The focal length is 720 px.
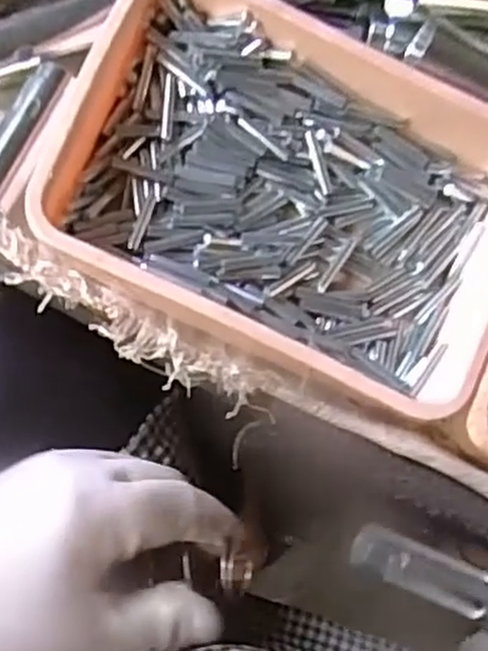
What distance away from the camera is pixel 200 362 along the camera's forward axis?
0.332 meters

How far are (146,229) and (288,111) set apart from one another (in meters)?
0.085

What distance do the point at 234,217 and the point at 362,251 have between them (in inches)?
2.49

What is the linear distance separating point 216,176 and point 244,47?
0.188ft

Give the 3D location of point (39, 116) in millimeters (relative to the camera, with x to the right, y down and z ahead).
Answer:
(-88, -88, 320)

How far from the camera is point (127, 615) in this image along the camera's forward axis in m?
0.238

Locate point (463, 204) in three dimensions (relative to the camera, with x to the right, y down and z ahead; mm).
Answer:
(102, -54, 372)

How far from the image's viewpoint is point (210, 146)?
0.342m

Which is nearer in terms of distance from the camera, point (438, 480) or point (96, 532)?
point (96, 532)

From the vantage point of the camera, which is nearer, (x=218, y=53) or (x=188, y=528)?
(x=188, y=528)

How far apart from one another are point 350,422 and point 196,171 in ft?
0.435

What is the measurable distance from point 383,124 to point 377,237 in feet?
0.164

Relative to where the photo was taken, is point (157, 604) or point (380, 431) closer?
point (157, 604)

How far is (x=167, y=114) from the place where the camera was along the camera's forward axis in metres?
0.336

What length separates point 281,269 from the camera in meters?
0.338

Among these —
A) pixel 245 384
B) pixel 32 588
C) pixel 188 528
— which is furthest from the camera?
pixel 245 384

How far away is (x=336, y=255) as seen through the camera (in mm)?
351

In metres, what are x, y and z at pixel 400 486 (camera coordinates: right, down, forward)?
(0.074, 0.078, 0.349)

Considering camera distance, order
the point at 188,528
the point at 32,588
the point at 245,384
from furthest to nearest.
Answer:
1. the point at 245,384
2. the point at 188,528
3. the point at 32,588

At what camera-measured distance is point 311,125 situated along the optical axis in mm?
354

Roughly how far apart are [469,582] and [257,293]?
0.148m

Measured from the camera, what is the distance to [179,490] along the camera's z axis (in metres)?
0.252

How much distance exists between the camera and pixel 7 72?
0.330 meters
